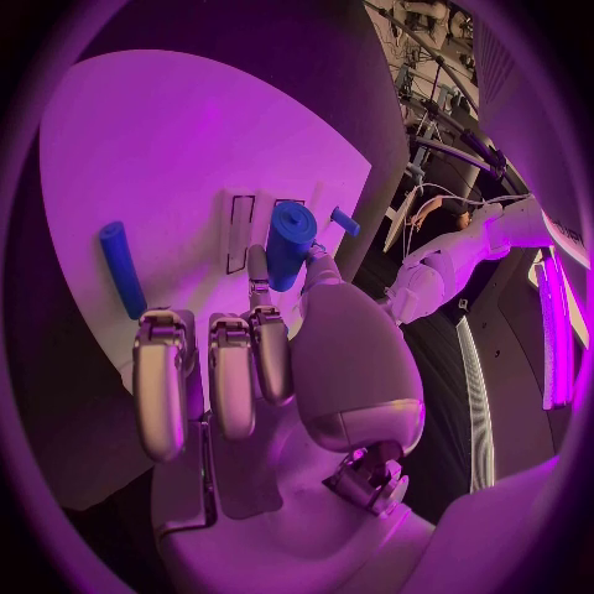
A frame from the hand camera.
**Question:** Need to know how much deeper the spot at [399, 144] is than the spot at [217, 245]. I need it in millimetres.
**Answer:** 187

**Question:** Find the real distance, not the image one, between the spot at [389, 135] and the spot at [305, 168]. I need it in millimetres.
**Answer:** 268

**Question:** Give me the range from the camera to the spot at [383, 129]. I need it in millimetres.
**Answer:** 221

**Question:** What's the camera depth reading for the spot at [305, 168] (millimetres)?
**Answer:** 152

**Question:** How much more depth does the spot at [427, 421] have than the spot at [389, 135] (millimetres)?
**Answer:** 529

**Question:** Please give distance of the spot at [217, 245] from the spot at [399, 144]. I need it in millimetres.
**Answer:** 478

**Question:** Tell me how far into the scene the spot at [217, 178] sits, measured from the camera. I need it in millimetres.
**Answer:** 97

